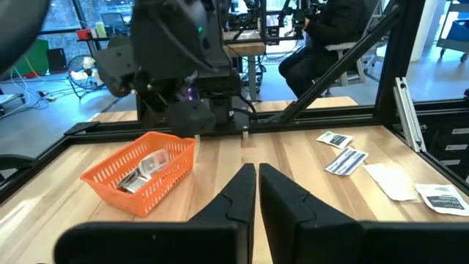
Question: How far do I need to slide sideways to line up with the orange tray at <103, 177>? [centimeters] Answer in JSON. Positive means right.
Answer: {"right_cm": -22.9}

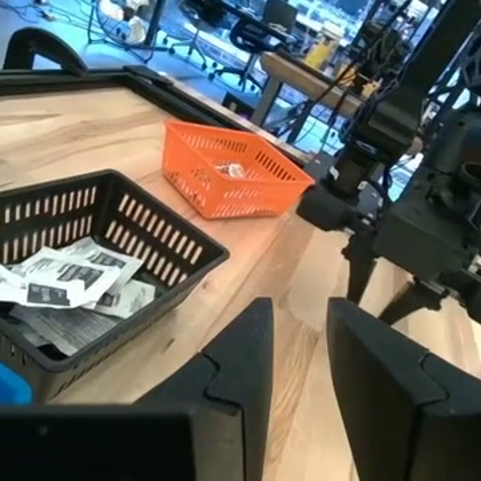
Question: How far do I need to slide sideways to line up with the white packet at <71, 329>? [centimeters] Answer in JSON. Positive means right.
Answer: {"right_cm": -12.0}

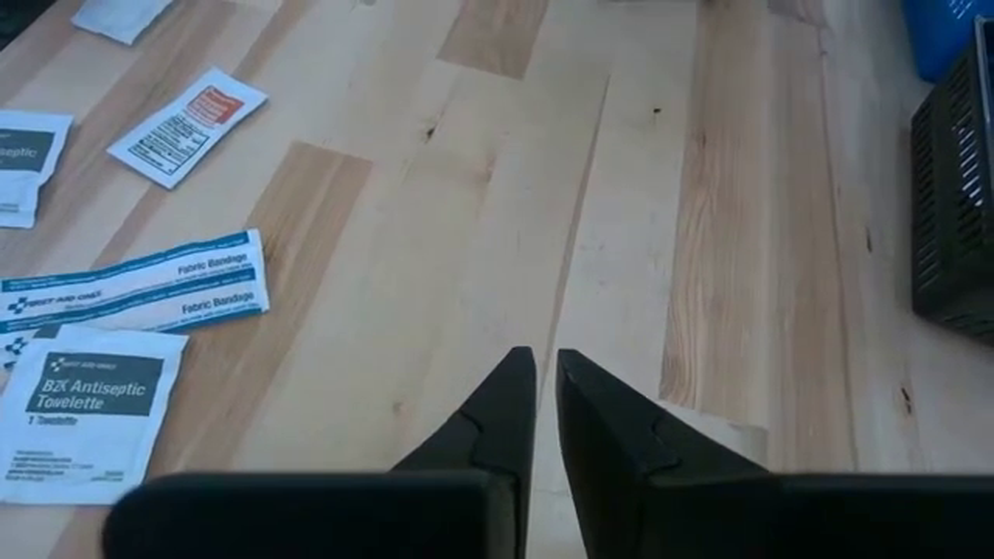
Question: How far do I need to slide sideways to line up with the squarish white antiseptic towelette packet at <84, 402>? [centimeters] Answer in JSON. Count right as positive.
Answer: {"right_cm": -14.7}

